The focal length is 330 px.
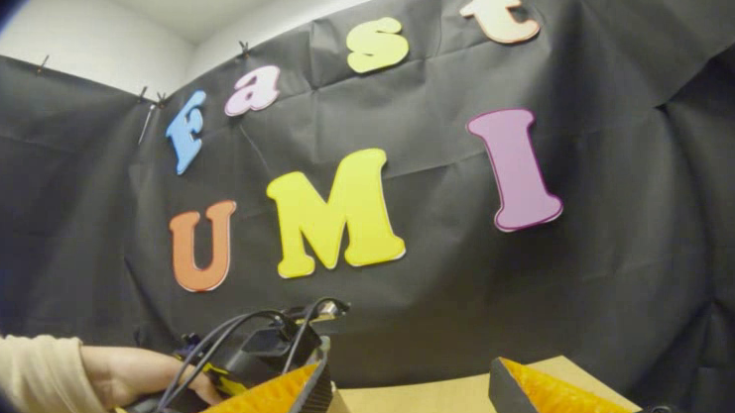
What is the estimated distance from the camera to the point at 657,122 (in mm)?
486

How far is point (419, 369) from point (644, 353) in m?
0.54

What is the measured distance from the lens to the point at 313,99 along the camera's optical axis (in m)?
0.97

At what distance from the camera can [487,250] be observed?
0.63m

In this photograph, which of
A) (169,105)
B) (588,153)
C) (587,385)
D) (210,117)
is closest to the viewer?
(587,385)

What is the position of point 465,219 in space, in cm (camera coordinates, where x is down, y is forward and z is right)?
(3.1, 66.3, 21.0)

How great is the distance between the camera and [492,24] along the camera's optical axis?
2.607ft

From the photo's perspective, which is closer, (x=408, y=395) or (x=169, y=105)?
(x=408, y=395)

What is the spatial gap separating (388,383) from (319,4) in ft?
7.30

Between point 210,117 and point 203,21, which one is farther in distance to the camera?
point 203,21

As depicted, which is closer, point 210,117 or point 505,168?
point 505,168

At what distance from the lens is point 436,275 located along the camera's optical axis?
66.6 cm

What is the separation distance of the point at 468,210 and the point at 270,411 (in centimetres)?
63.4

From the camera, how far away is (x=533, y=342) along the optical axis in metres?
0.57

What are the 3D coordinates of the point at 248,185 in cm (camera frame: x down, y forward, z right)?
(-7.6, 95.2, -37.5)

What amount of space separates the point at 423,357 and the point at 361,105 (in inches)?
30.82

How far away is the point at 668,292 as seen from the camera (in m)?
0.42

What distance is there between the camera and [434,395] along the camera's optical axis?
0.55 metres

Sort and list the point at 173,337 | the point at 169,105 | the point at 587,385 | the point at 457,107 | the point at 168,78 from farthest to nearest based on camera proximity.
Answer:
the point at 168,78 > the point at 169,105 > the point at 173,337 > the point at 457,107 > the point at 587,385

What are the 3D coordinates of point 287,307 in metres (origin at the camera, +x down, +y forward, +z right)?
(0.291, 0.772, -0.215)

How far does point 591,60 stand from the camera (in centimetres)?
60.3

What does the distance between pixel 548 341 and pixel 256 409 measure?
69.1 centimetres

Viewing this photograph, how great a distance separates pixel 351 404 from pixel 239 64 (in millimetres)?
1475
